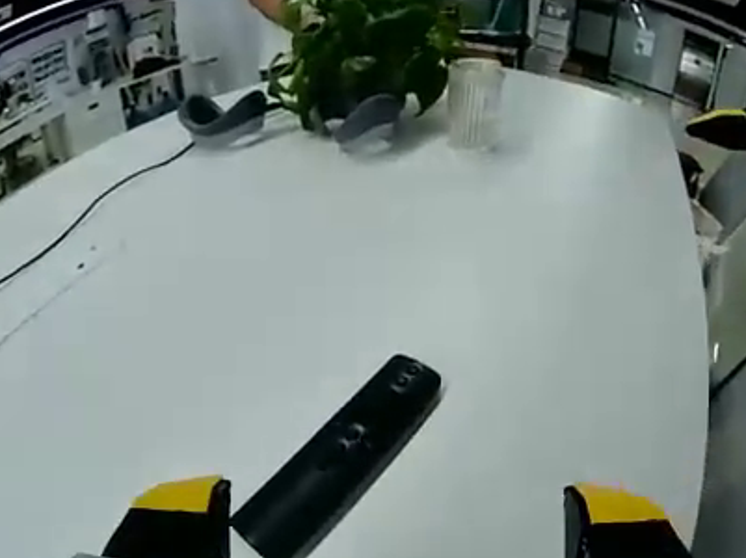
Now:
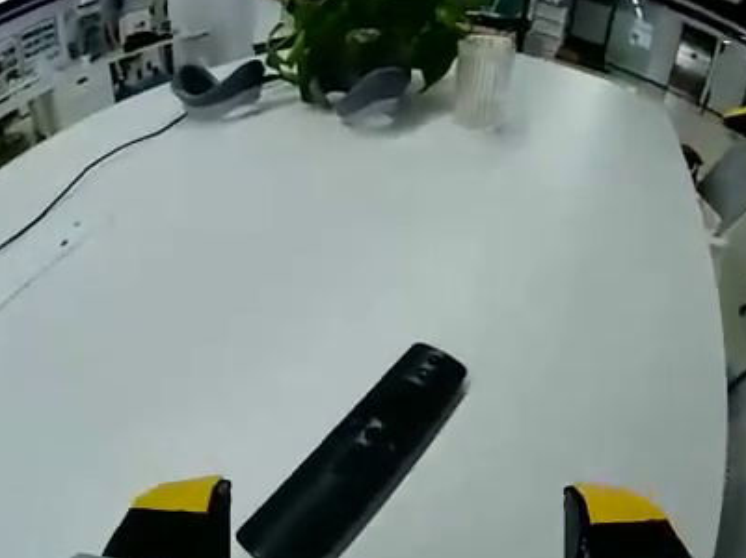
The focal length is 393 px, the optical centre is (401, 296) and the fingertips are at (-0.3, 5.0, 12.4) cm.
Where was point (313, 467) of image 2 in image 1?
[301, 463]
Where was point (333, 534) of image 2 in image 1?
[318, 519]
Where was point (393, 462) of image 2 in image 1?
[371, 458]
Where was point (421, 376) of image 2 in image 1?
[400, 384]
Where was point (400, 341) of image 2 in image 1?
[383, 352]
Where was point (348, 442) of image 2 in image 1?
[331, 442]
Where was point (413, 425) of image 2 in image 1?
[392, 428]
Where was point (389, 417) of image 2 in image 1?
[371, 422]
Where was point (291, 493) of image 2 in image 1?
[281, 485]
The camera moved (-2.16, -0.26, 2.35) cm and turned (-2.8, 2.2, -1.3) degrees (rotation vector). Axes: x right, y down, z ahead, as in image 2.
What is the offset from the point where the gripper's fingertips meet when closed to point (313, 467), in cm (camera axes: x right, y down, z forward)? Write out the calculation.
In image 1: (301, 463)
Lens distortion: too large to triangulate
Depth by eye ≈ 17.1 cm
Right of the camera ≈ -4.2 cm
Down from the camera ≈ 8.1 cm
Offset = (right, down, depth) - fingertips = (-4.2, 8.1, 17.1) - (-0.3, 5.0, 12.4) = (-3.9, 3.1, 4.7) cm
Between the fingers? no
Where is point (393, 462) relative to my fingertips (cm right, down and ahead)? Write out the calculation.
In image 1: (371, 458)
Lens distortion: small
Without the rotation = (371, 458) rotated by (2.8, -2.2, 1.3) degrees = (353, 436)
Disparity in x = 353 - 393 = -40 px
Pixels from centre = 353 - 401 = -48 px
Depth = (focal length · move right - pixels from centre · move ahead) / disparity = (393 · (-2.16) - (-48) · 2.35) / (-40) = (-848.88 - (-112.8)) / (-40) = -736.08 / (-40) = 18.4 cm
Right of the camera ≈ -0.4 cm
Down from the camera ≈ 8.2 cm
Offset = (right, down, depth) - fingertips = (-0.4, 8.2, 18.4) - (-0.3, 5.0, 12.4) = (-0.1, 3.2, 6.0) cm
Between the fingers? no
